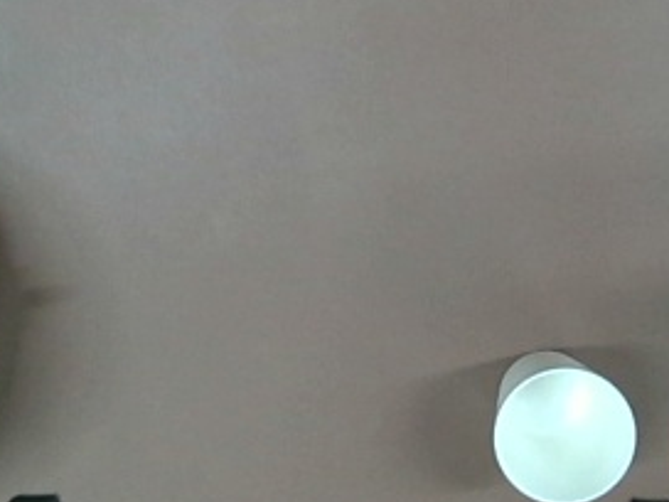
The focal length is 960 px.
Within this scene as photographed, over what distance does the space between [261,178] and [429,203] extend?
0.105 m

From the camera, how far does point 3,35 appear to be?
601 mm

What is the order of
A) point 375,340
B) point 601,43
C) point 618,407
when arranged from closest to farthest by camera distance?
point 618,407 → point 601,43 → point 375,340

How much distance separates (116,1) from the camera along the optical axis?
59.2 cm

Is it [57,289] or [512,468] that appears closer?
[512,468]

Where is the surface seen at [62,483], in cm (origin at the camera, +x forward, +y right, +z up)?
(63.6, -17.4, -14.9)

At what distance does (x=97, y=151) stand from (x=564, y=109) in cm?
29.2

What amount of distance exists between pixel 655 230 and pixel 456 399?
16.4 cm

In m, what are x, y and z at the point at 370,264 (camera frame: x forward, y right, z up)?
(0.599, 0.023, -0.008)

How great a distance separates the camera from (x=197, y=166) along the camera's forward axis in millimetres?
601

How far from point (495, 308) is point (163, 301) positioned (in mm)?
209

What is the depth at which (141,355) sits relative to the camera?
62.0cm

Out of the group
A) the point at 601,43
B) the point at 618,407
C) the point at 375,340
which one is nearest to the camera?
the point at 618,407

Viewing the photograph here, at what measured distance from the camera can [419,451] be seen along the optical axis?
2.007 feet

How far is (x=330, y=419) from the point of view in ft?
2.016

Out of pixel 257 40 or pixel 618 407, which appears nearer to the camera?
pixel 618 407

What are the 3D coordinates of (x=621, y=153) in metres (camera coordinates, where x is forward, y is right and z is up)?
(0.575, 0.177, 0.060)

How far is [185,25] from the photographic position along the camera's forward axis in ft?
1.935

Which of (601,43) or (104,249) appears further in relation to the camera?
(104,249)

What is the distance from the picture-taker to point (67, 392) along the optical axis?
2.061 feet

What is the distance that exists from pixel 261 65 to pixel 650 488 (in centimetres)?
36.2

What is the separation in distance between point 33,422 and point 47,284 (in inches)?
3.55

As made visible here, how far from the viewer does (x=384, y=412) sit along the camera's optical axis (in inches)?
24.04
